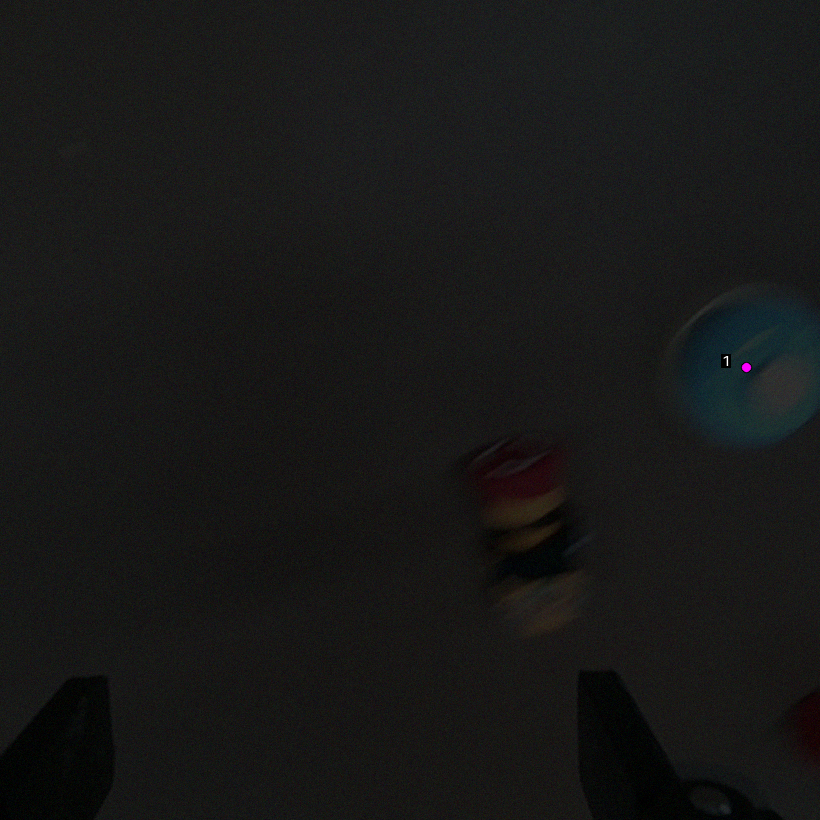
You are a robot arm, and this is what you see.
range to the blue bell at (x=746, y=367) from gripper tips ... 20.8 centimetres
